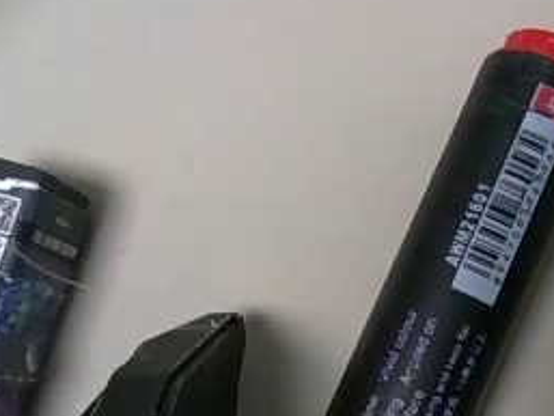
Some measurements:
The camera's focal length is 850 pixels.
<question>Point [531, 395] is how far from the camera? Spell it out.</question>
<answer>one hundred seventeen millimetres</answer>
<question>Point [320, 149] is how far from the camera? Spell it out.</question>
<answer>one hundred twenty-seven millimetres</answer>
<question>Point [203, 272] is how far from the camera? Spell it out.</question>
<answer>one hundred twenty-seven millimetres</answer>
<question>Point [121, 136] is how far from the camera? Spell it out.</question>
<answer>one hundred thirty-three millimetres</answer>
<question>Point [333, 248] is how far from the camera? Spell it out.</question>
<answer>one hundred twenty-four millimetres</answer>
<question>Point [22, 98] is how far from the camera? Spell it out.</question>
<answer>one hundred thirty-eight millimetres</answer>
